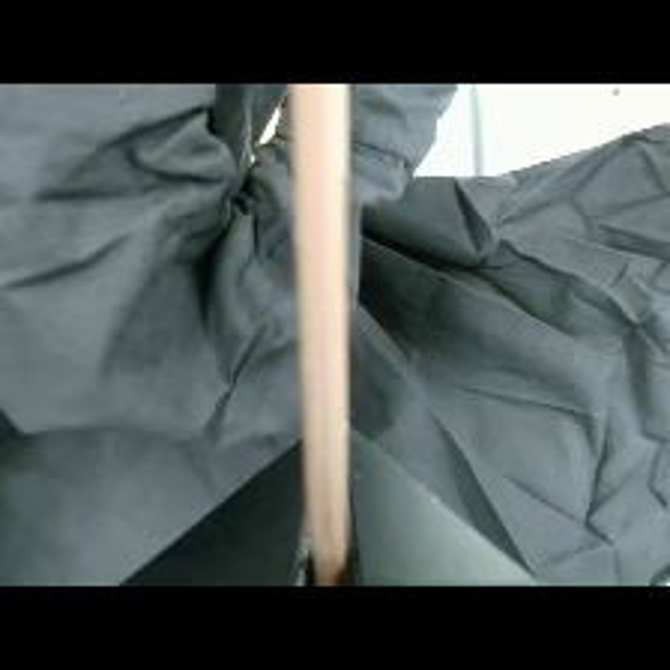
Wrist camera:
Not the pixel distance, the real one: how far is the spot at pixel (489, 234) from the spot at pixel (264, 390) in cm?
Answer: 11.8
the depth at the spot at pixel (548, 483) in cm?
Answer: 29.6
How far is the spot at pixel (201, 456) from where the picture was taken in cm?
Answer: 24.9
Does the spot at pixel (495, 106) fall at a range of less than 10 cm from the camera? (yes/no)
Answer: no
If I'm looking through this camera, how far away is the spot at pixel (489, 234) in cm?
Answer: 30.0
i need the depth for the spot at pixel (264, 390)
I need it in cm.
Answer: 25.7
